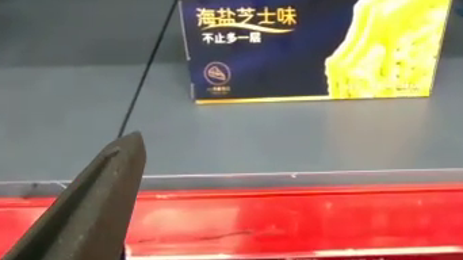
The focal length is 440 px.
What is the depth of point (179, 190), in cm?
24.9
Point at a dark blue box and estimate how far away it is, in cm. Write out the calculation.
Position in the image: (316, 14)
Endpoints: (181, 12), (451, 5)
Span in pixels = √((451 - 181)² + (12 - 5)²) = 270 px
Real span ≈ 16.4 cm
Depth = focal length × real span / span in pixels = 440 × 16.4 / 270 = 26.7 cm
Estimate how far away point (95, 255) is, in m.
0.089
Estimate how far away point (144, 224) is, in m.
0.248
